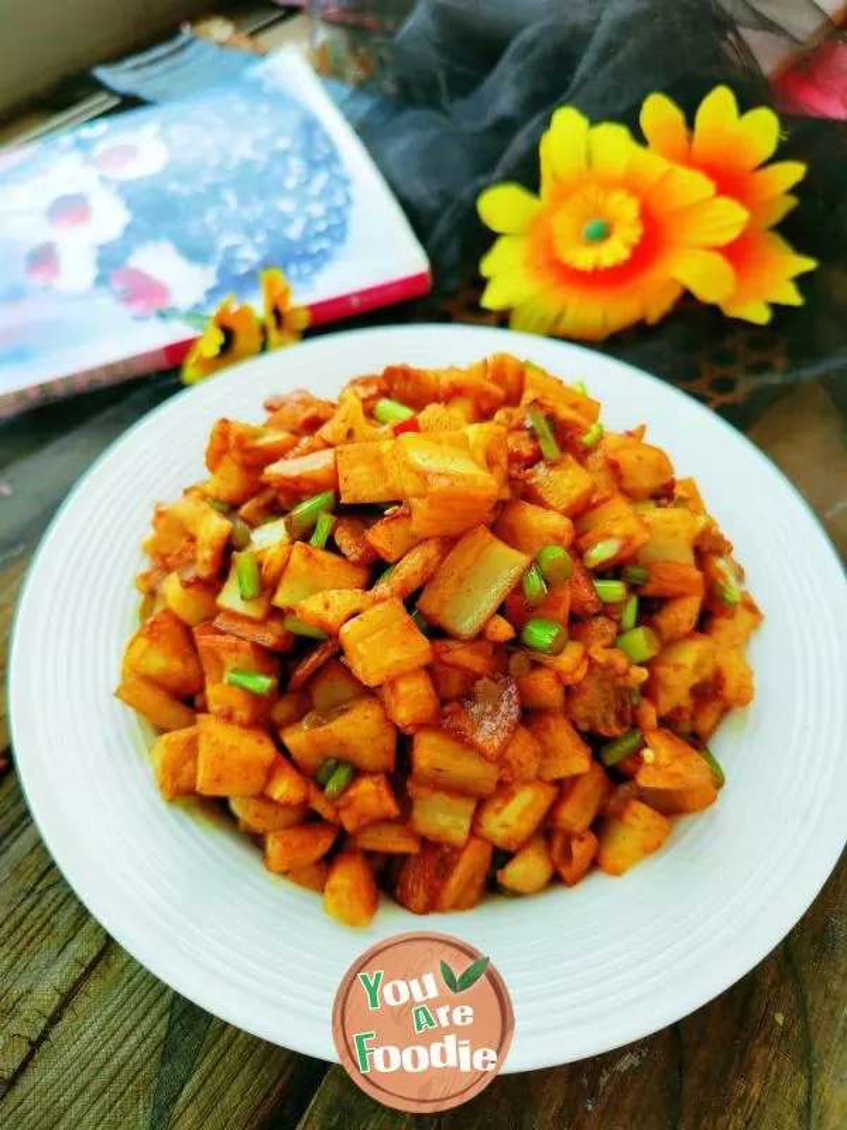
Range to the yellow flower petal at (565, 147), in m?
Answer:
0.511 meters.
Range to the stir-fried diced food at (438, 637), in m?
Answer:
0.384 meters.
Range to the orange flower center at (596, 228), in m?
Answer:
0.514 meters.
Range to the yellow artificial flower at (603, 235), in m?
Answer:
0.515 meters.
Range to the diced potato at (472, 584), in m?
Answer:
0.380 meters.
Check the length of the diced potato at (472, 584). Use m.
Answer:
0.028 meters.
How wide is the orange flower center at (596, 228), so I know how far to open the claw, in m?
Answer:
0.035 meters.
will need to grip the diced potato at (472, 584), how wide is it
Use m.
Answer:
0.019 meters.
